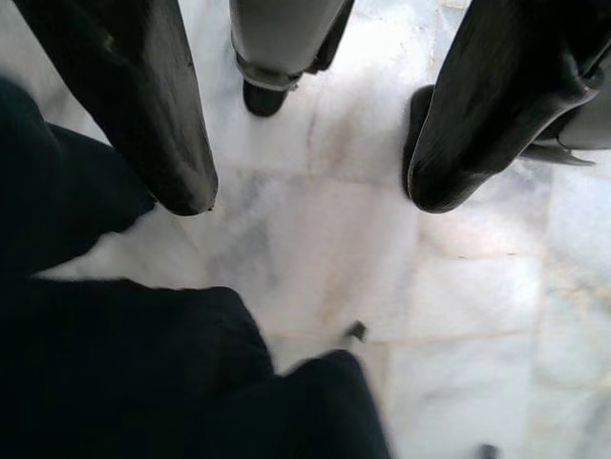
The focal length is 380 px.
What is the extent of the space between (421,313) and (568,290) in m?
0.29

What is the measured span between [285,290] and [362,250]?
0.14 m

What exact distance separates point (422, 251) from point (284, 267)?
23.9 centimetres

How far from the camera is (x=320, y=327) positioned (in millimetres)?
644

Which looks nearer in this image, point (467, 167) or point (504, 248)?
point (467, 167)

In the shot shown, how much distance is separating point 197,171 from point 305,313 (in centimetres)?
57.6

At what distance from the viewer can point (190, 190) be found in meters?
0.09

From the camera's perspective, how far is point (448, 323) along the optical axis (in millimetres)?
674

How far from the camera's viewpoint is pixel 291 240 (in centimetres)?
63.0

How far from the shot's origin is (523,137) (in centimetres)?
6.7

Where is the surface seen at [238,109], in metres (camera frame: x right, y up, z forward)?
(-0.105, 0.199, 0.604)

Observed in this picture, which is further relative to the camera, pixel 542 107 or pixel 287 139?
pixel 287 139

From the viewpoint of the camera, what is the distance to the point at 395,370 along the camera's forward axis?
26.14 inches

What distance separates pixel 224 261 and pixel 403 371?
14.20 inches

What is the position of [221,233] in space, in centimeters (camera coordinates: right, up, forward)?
(-13.3, 0.3, 61.8)

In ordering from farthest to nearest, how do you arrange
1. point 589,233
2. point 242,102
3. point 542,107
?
point 589,233 > point 242,102 > point 542,107

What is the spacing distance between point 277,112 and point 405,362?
0.47m

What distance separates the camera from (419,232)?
0.66 metres

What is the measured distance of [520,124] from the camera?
0.213 ft

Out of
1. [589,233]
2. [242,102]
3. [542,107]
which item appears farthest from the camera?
[589,233]

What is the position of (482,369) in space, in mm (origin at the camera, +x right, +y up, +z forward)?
(321, -242, 691)

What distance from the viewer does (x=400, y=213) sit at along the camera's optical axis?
0.65m
